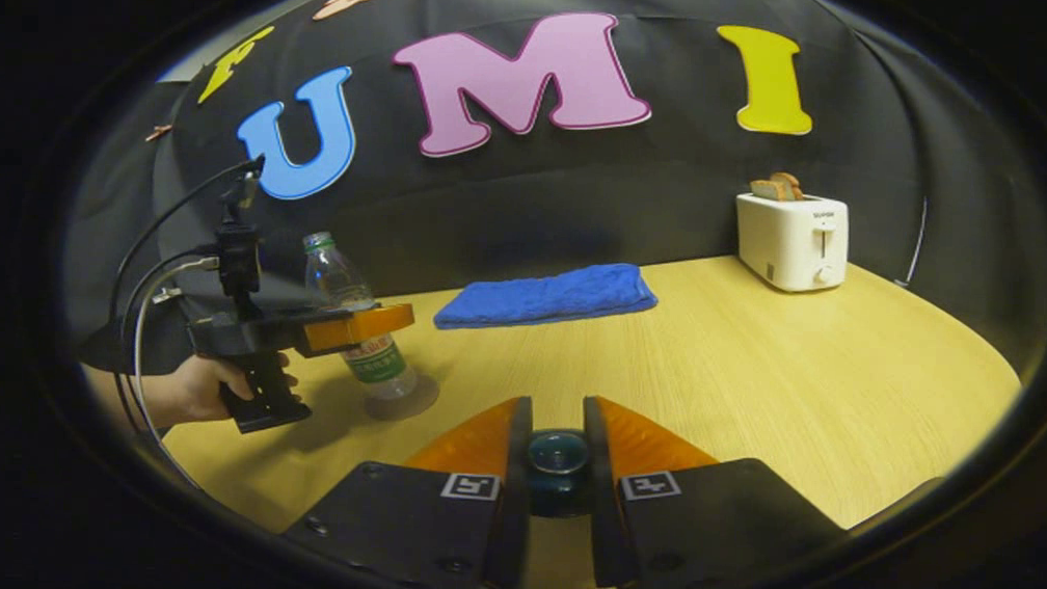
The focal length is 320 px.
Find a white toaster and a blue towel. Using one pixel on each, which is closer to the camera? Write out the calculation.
White toaster: pixel (790, 230), depth: about 33.0 cm
Blue towel: pixel (601, 290), depth: about 48.4 cm
Compare the depths: 33.0 < 48.4
Closer: white toaster
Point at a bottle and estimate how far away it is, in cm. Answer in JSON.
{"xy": [333, 282], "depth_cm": 22.9}
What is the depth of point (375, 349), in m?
0.27
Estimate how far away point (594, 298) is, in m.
0.46
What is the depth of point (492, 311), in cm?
49.3
